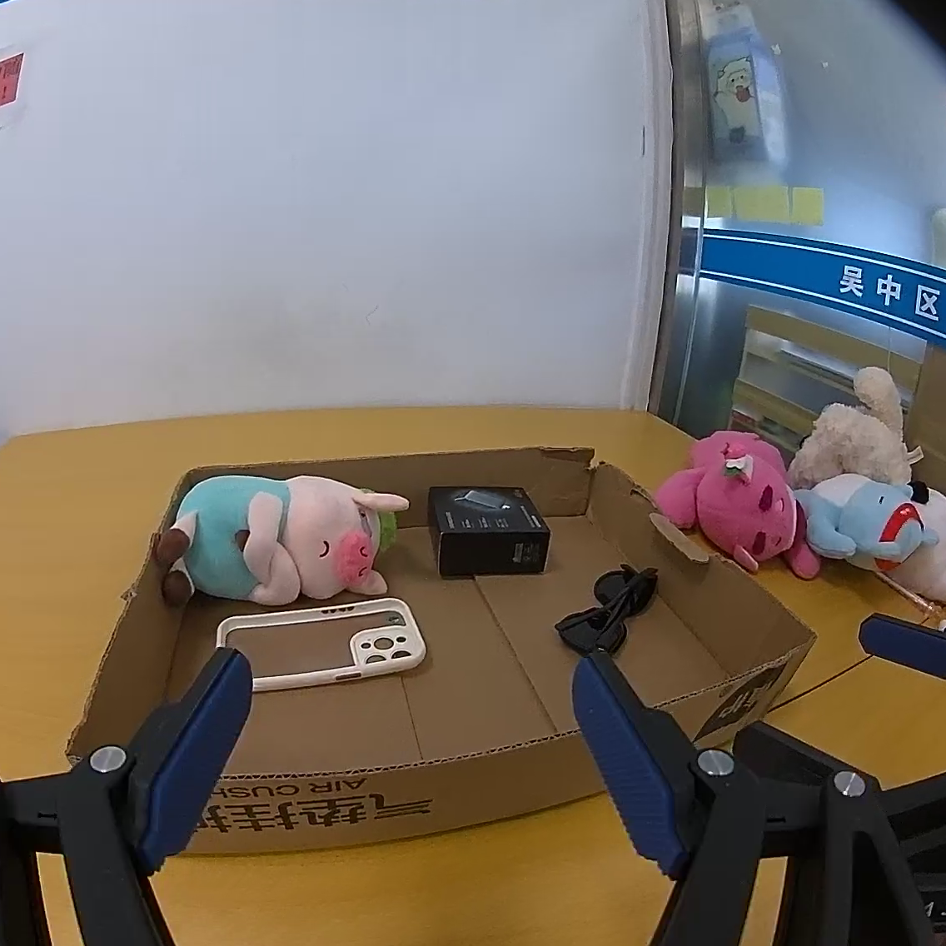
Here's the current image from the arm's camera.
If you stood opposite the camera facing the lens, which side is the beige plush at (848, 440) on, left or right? Left.
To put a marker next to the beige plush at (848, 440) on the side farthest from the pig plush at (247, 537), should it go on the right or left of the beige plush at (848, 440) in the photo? Right.
